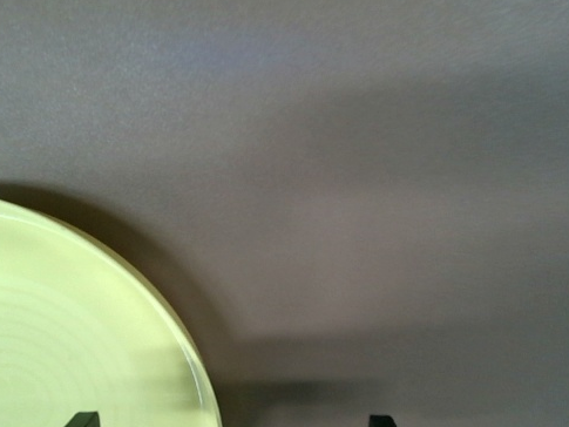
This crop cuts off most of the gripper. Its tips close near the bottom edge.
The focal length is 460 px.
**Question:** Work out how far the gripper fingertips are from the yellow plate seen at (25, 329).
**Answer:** 8.8 cm

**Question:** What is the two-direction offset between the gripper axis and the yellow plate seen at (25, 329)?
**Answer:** left by 8.0 cm; up by 3.4 cm

